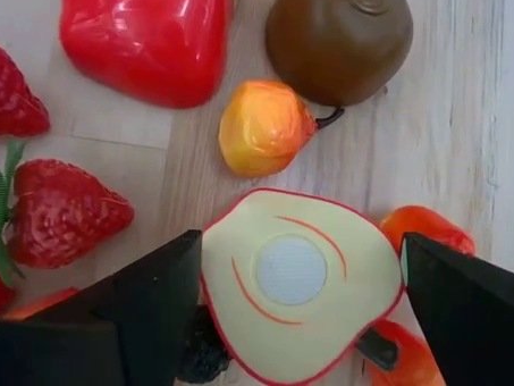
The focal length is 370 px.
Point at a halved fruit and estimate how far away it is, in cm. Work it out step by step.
Pixel: (302, 271)
Endpoints: (224, 340), (358, 213)
Size in the image = sqrt((358 - 224)^2 + (340 - 213)^2) = 185 px
True size: about 5.2 cm
Depth = focal length * true size / size in the image = 370 * 5.2 / 185 = 10.4 cm
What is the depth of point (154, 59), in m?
0.12
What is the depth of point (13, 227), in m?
0.10
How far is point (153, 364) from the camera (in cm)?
7.3
